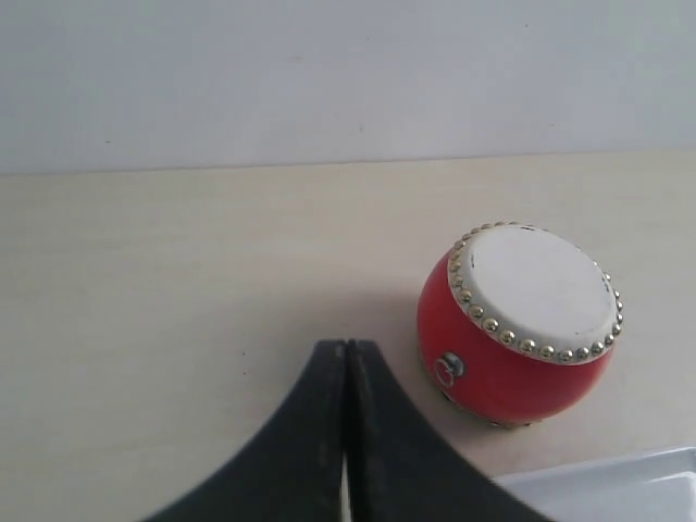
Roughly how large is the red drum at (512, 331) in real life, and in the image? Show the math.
Physical size ≈ 15.1 cm
Edges: (472, 413), (559, 238)
Apparent size = sqrt((559 - 472)^2 + (413 - 238)^2) = 195 px
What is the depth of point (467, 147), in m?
0.689
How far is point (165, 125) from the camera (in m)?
0.548
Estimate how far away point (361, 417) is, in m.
0.086
